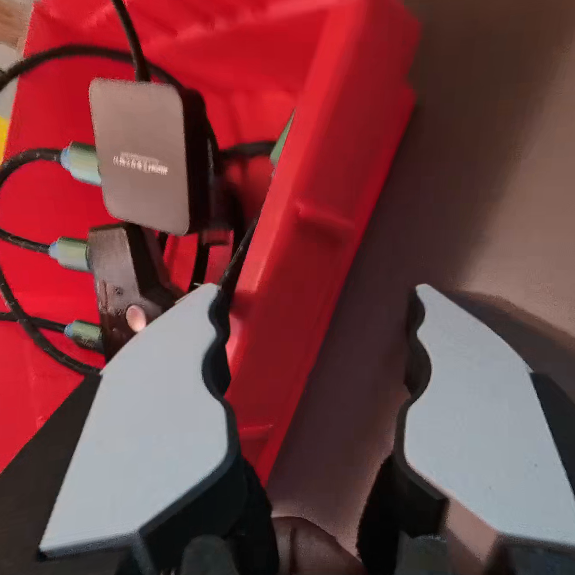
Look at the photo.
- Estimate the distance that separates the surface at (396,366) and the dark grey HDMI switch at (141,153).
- 5.6 inches
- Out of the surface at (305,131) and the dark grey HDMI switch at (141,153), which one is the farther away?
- That would be the dark grey HDMI switch at (141,153).
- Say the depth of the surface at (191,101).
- The depth is 7.1 inches.
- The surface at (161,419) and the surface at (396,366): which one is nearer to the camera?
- The surface at (161,419) sits closer.
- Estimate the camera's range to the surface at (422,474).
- 2.6 inches.
